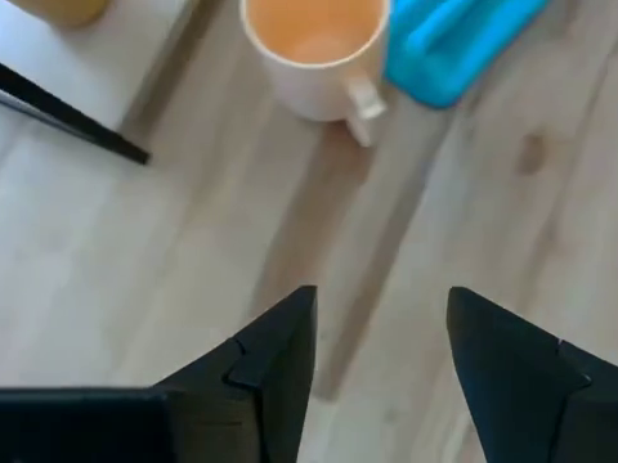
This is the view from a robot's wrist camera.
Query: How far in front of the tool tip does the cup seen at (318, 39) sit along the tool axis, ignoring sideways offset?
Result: 0.246 m
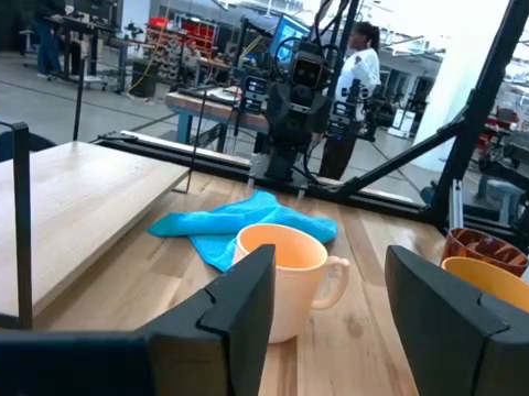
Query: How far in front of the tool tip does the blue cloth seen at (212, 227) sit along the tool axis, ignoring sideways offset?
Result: 0.363 m
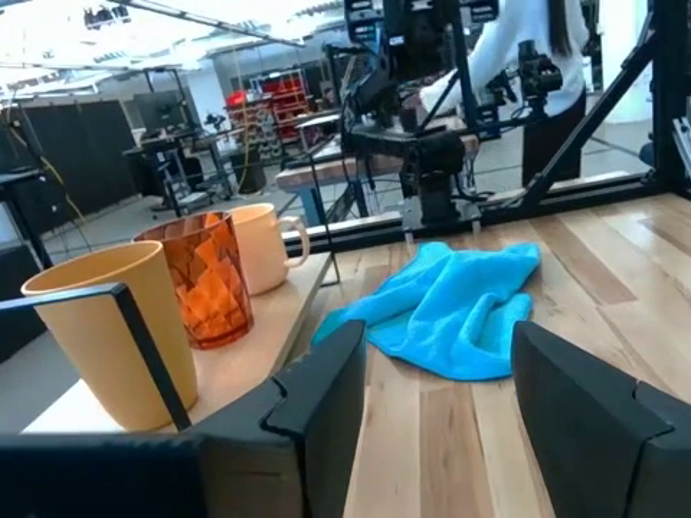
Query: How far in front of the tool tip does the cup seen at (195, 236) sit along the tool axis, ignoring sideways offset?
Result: 0.292 m
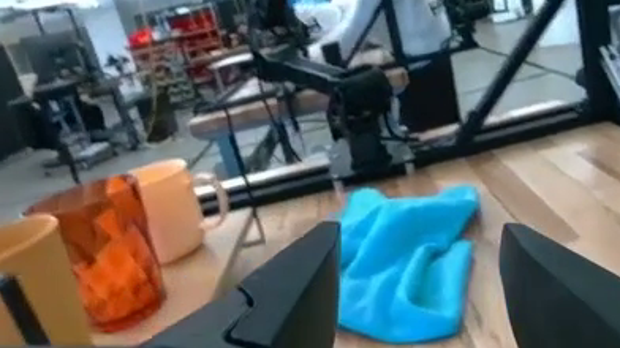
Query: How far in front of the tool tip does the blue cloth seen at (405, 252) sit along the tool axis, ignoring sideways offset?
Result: 0.345 m
